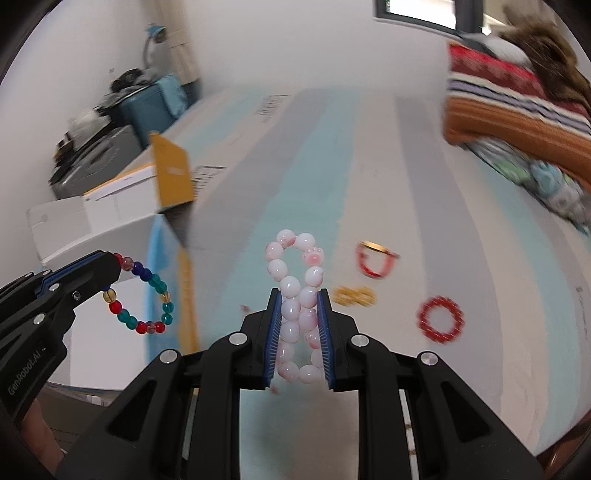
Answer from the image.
| camera depth of the spot at (338, 139) | 630 millimeters |
| the spot at (431, 263) or the spot at (188, 120) farther away | The spot at (188, 120) |
| distance between the spot at (463, 262) and the spot at (466, 288) | 54 millimeters |
| depth at the spot at (177, 99) | 889 millimeters |
| the spot at (463, 262) camera range | 326 millimeters |
| sensor-to-spot at (231, 178) distance | 525 millimeters |
| depth reading for the spot at (466, 288) | 293 millimeters |
